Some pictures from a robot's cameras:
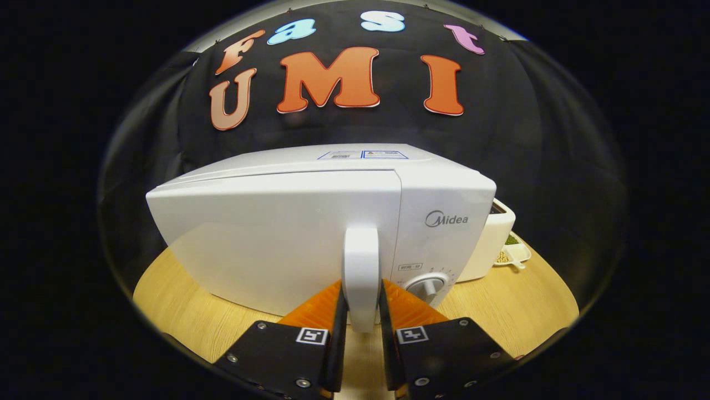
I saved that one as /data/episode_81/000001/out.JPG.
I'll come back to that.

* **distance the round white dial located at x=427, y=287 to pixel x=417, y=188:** 0.102 m
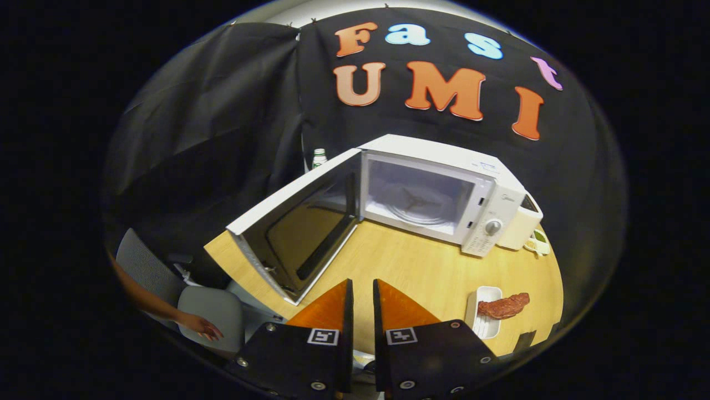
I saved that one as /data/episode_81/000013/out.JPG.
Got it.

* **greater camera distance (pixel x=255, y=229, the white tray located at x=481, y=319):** the white tray located at x=481, y=319
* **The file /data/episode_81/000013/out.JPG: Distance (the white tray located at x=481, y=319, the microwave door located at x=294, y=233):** 0.399 m
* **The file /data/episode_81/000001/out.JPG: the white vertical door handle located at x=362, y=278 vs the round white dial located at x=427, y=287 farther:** the round white dial
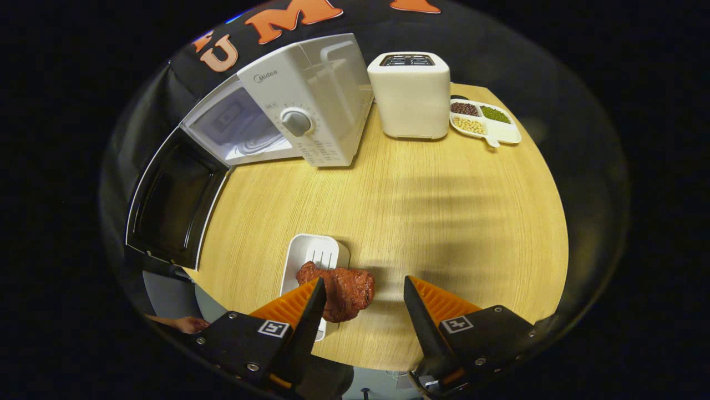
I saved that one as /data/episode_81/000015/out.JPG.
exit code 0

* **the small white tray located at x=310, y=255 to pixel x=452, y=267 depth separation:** 0.038 m
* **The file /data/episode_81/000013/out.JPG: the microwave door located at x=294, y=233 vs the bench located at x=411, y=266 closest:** the microwave door
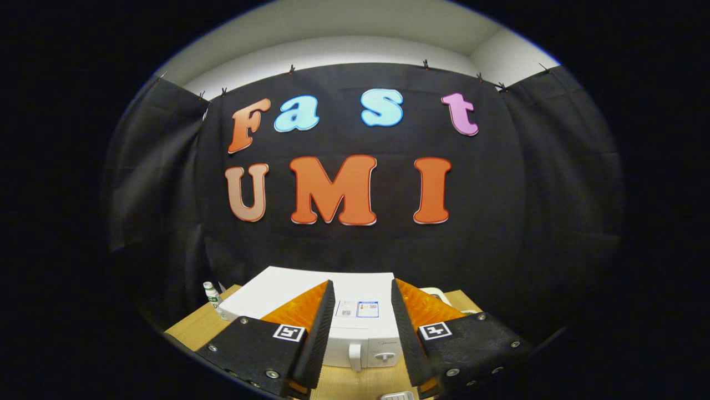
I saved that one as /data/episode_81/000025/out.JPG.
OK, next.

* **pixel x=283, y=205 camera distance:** 0.706 m
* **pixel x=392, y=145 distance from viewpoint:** 0.648 m
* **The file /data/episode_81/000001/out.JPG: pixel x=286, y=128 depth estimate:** 0.532 m
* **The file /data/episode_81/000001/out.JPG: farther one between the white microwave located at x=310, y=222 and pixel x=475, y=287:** pixel x=475, y=287
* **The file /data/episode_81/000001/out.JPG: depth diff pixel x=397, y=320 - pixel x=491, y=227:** -0.136 m
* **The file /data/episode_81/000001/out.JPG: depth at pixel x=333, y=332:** 0.070 m
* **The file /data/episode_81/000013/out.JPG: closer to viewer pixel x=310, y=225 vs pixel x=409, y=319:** pixel x=409, y=319
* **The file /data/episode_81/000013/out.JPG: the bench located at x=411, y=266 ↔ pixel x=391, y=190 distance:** 0.335 m
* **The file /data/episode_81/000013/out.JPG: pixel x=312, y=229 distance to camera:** 0.300 m
